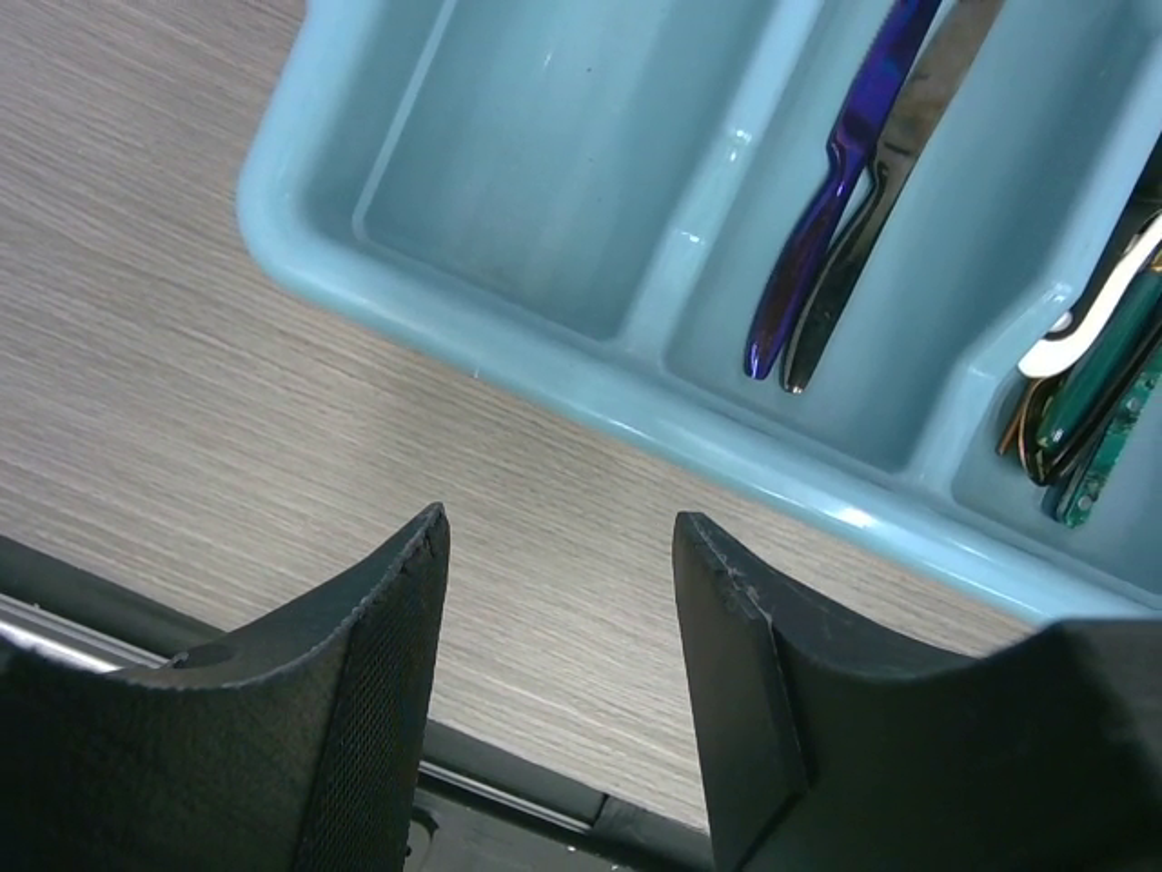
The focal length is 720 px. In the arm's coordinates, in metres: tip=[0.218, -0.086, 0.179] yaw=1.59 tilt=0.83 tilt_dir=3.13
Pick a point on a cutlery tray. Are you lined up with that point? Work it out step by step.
Cutlery tray: at (547, 191)
Where the gripper would land if it went straight down: (557, 463)
Gap right in the image ≈ -0.004 m
Gap up in the image ≈ 0.115 m
Image right, in the arm's axes = (cos(yaw), sin(yaw)) = (cos(1.59), sin(1.59)) = (-0.019, 1.000)
Image up, in the arm's axes = (-sin(yaw), cos(yaw)) = (-1.000, -0.019)
Move = gap right × image right + gap up × image up = -0.004 × (-0.019, 1.000) + 0.115 × (-1.000, -0.019) = (-0.115, -0.006) m
New position = tip + move = (0.218, -0.086) + (-0.115, -0.006) = (0.103, -0.092) m
Distance to move = √((-0.115)² + (-0.006)²) = 0.115 m
Lined up (within 0.02 m)? 0.115 ≥ 0.02, so no
